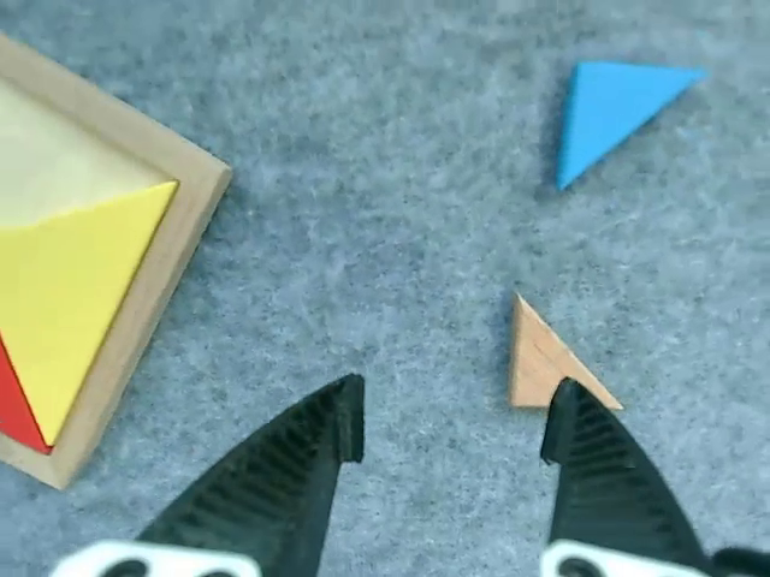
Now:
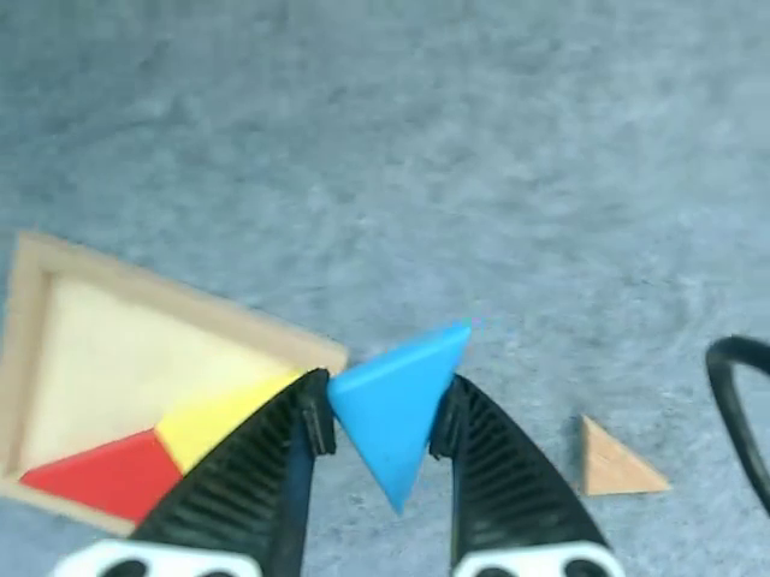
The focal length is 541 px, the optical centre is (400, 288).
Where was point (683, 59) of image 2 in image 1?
out of view
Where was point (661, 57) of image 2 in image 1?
out of view
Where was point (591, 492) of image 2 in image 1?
[518, 402]
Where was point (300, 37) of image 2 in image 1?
out of view
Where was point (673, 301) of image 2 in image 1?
[636, 147]
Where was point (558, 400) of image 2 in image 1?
[489, 272]
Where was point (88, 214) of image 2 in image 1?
out of view
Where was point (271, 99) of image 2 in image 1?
out of view
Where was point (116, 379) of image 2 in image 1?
out of view
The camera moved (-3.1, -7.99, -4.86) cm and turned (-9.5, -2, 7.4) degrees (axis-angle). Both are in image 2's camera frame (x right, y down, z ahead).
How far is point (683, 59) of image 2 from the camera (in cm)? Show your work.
Same point in image 1: out of view, so can't triangulate
Depth ≈ 16.8 cm
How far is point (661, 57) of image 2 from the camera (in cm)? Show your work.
Same point in image 1: out of view, so can't triangulate
Depth ≈ 16.8 cm
